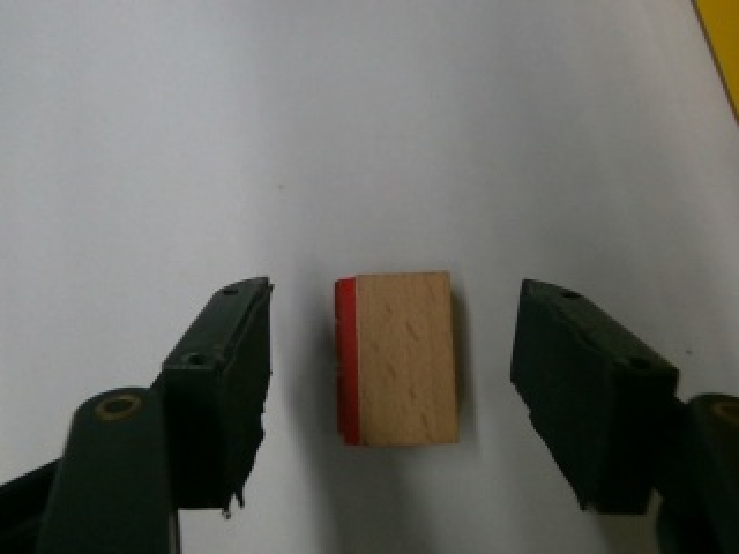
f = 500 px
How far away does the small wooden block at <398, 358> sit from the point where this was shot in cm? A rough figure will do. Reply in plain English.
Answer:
The camera depth at the small wooden block at <398, 358> is 11 centimetres.
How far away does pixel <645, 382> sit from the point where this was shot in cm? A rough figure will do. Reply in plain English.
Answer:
The camera depth at pixel <645, 382> is 7 centimetres.
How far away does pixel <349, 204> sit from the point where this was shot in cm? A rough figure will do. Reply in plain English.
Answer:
The camera depth at pixel <349, 204> is 13 centimetres.
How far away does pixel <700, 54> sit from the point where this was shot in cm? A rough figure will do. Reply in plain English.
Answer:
The camera depth at pixel <700, 54> is 13 centimetres.
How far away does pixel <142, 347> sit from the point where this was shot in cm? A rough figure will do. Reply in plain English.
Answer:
The camera depth at pixel <142, 347> is 12 centimetres.
